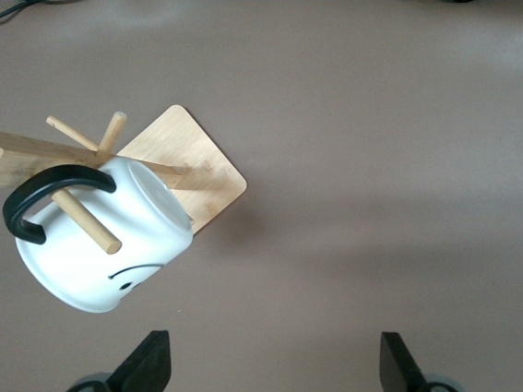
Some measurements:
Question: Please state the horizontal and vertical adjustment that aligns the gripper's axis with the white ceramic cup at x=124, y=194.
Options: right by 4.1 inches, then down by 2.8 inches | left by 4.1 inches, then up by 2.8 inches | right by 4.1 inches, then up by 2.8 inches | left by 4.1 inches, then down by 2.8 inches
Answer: left by 4.1 inches, then up by 2.8 inches

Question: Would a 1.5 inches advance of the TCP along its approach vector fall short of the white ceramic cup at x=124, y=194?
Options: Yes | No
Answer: Yes

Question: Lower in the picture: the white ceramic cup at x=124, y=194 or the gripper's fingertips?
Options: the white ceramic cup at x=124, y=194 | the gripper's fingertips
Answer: the gripper's fingertips

